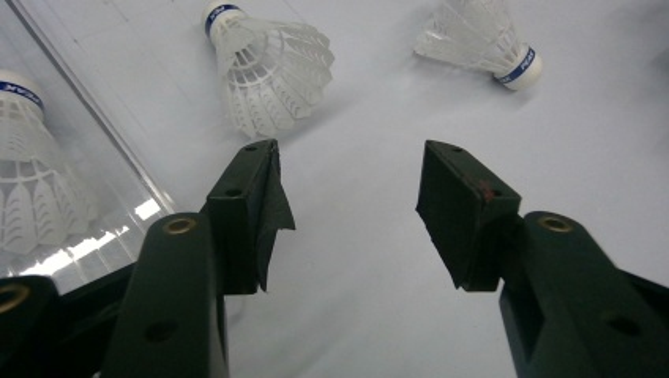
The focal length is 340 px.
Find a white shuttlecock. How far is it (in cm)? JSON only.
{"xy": [467, 37], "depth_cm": 19.3}
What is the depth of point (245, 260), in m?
0.083
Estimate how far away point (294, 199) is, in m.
0.185
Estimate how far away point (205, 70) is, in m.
0.201
